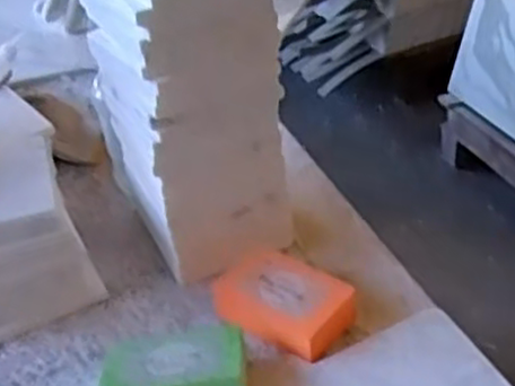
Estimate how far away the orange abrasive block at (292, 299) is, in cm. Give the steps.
Edge pixels: (222, 273), (346, 331)
Real size ≈ 10.0 cm
Size in pixels = √((346 − 222)² + (331 − 273)²) = 137 px
Focal length ≈ 800 px
Distance = focal length × real size / size in pixels = 800 × 10.0 / 137 = 58.4 cm
